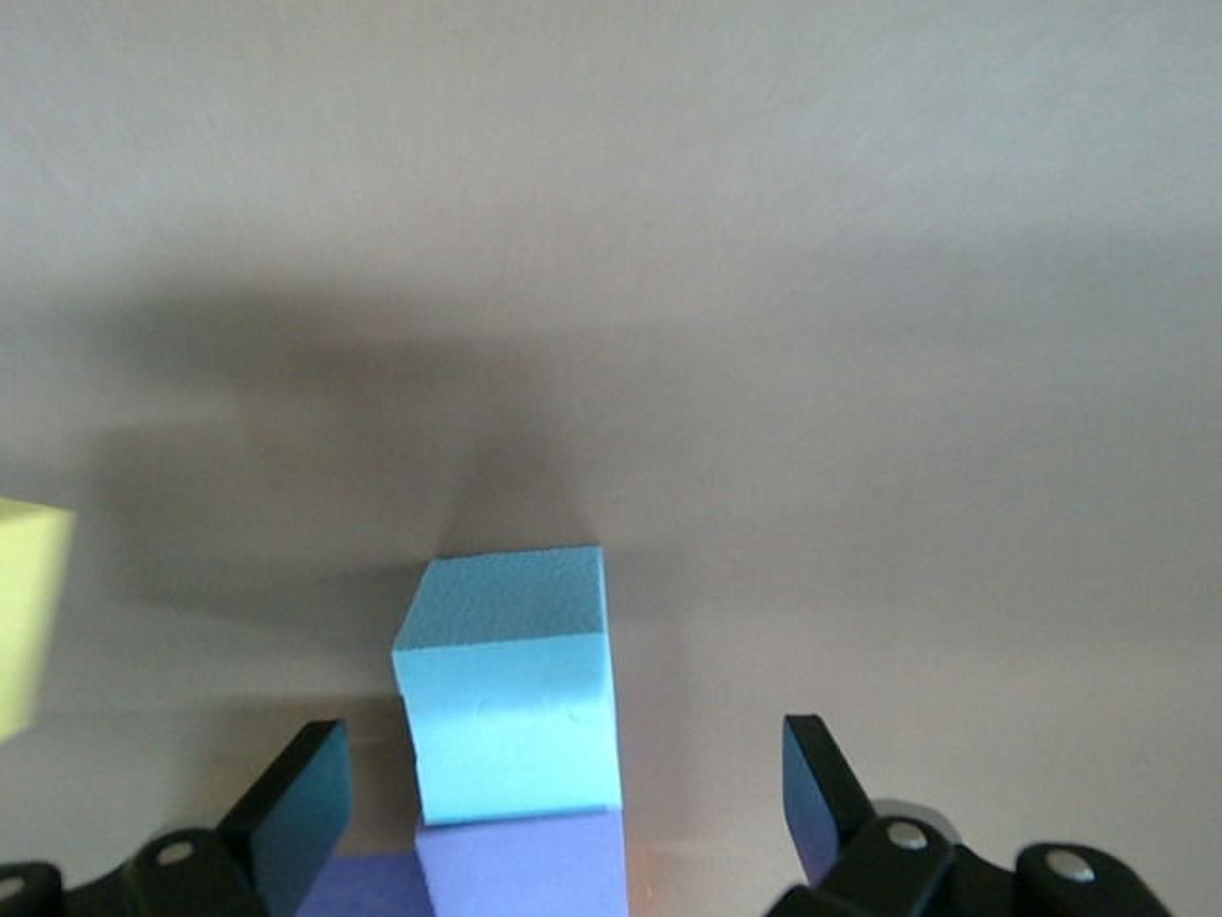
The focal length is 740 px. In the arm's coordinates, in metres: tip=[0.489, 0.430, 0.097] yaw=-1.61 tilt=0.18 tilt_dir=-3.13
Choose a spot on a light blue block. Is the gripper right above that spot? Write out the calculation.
Light blue block: pixel (514, 709)
Spot straight below the gripper: (573, 631)
Error right in the picture ≈ -0.017 m
Error up in the picture ≈ -0.021 m
Picture right, in the arm's axes = (cos(yaw), sin(yaw)) = (cos(-1.61), sin(-1.61)) = (-0.039, -0.999)
Picture up, in the arm's axes = (-sin(yaw), cos(yaw)) = (0.999, -0.039)
Move = error right × picture right + error up × picture up = -0.017 × (-0.039, -0.999) + (-0.021) × (0.999, -0.039) = (-0.020, 0.018) m
Goal = tip + move = (0.489, 0.430) + (-0.020, 0.018) = (0.469, 0.448) m
Distance to move = √((-0.020)² + 0.018²) = 0.027 m
Lined up (within 0.02 m)? 0.027 ≥ 0.02, so no
